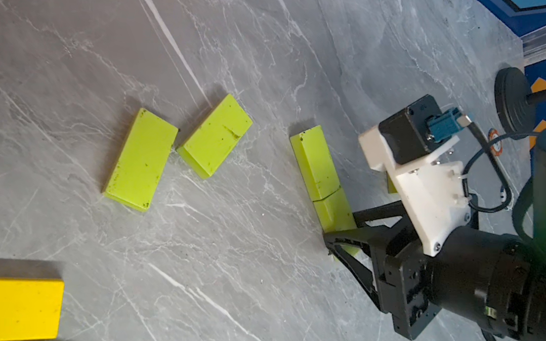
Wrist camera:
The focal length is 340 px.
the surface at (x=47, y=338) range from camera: 17.3 centimeters
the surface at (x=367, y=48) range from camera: 41.0 centimeters
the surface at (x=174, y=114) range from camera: 25.5 centimeters
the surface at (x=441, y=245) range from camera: 25.0 centimeters
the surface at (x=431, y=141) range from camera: 23.3 centimeters
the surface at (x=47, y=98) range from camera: 20.6 centimeters
